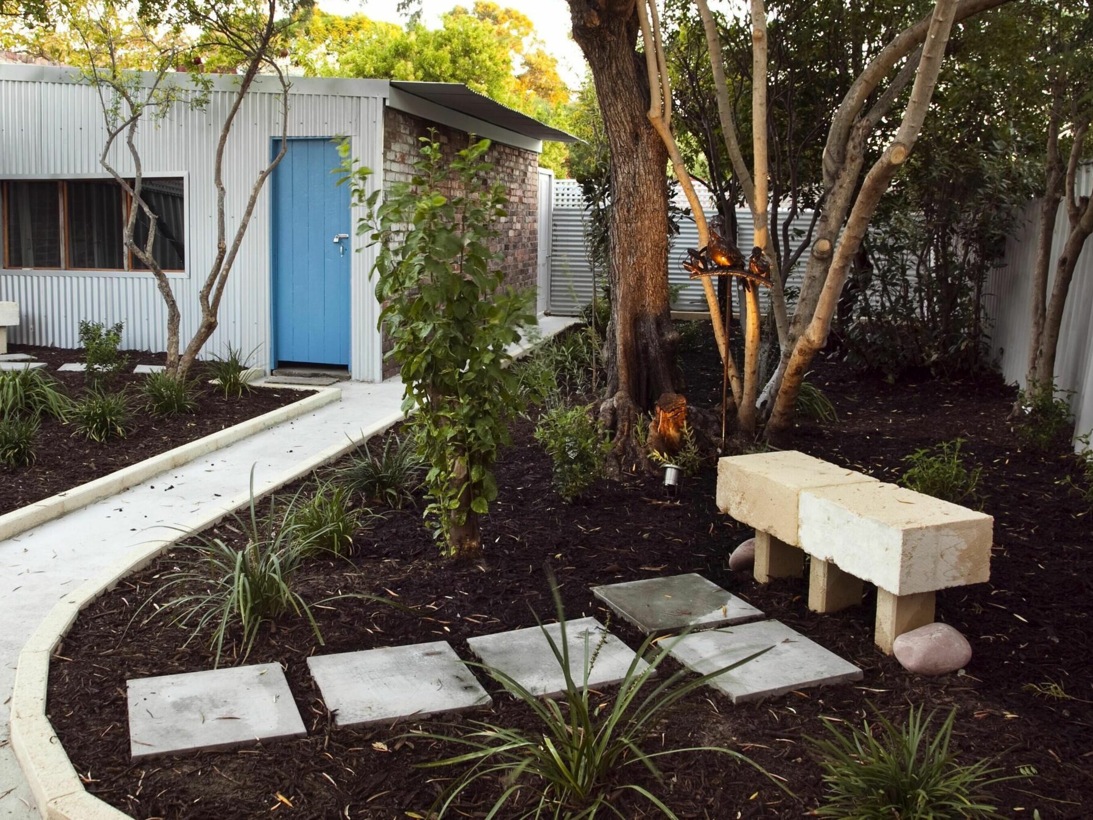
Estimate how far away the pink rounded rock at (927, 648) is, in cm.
311.9
